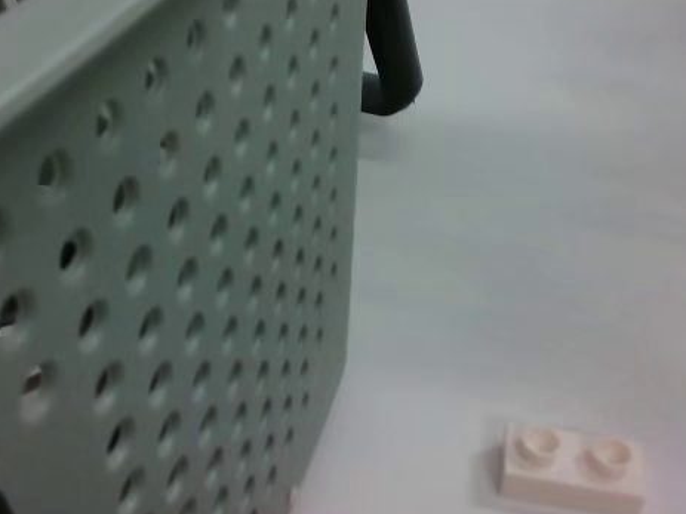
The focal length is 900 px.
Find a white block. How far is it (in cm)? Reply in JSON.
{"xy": [569, 471], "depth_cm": 21.1}
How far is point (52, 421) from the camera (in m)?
0.098
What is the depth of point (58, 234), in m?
0.092
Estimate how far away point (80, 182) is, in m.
0.093
